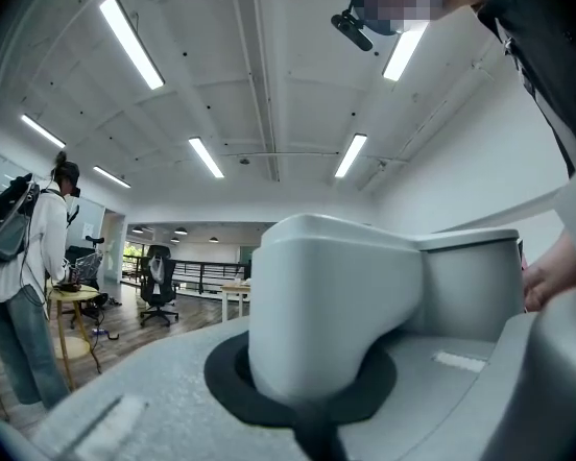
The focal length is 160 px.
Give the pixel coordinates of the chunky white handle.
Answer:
(329,305)

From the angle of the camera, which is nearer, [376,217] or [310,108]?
[310,108]

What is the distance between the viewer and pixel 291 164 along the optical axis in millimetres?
3564

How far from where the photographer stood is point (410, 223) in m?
2.745

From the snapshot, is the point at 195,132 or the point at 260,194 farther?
the point at 260,194

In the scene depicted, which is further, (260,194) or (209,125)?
(260,194)

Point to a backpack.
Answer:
(7,237)

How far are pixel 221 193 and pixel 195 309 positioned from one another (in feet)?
9.990

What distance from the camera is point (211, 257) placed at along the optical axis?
5091 millimetres

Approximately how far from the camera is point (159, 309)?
181.8cm

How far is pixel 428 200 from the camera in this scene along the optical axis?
88.53 inches

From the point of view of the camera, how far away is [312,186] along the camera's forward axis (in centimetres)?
428.4

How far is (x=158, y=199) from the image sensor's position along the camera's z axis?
4156 millimetres

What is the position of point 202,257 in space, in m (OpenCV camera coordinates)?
(-2.983, 0.927, 5.115)

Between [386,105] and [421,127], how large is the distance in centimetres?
63.8

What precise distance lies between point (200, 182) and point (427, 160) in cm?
552.8

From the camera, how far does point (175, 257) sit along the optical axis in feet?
16.684

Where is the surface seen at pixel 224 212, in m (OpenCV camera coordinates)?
(-1.712, -0.500, 4.109)

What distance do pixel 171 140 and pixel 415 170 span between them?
5140mm
